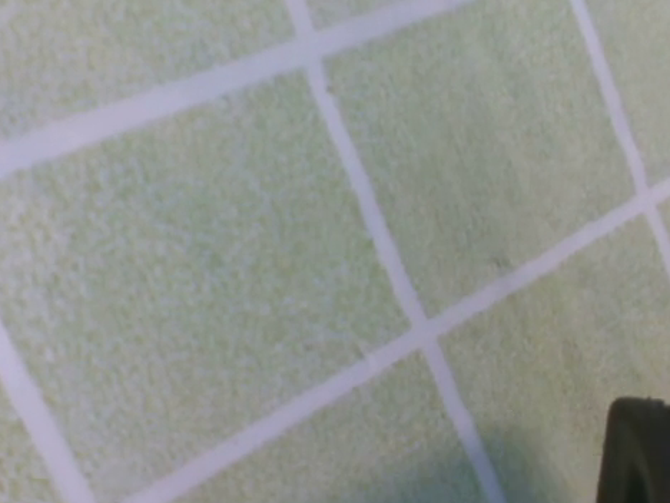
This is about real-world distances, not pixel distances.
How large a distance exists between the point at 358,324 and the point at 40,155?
1.68 inches

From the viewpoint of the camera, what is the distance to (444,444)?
0.114 metres

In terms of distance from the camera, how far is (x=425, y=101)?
0.387ft

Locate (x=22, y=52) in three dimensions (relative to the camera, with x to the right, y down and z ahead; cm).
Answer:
(-3.3, -2.1, 9.5)

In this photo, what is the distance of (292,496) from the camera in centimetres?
10.4

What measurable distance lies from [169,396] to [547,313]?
5.6cm

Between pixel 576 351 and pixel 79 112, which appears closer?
pixel 79 112

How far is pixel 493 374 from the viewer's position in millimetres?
119

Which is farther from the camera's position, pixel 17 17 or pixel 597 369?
pixel 597 369

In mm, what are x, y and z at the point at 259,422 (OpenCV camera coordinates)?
(-9, 20, 103)

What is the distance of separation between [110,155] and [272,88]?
0.022 m

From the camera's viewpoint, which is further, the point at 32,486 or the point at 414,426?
the point at 414,426

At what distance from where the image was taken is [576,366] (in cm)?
12.6

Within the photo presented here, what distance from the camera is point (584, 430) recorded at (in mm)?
126

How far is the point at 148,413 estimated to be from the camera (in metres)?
0.097

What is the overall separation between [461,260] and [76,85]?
0.054 m

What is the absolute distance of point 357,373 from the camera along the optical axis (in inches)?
4.30

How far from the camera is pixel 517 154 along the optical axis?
124mm

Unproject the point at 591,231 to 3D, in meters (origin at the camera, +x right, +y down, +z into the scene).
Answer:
(0.039, -0.003, 0.130)

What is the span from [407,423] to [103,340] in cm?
4.1

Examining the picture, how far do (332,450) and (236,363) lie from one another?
0.017m
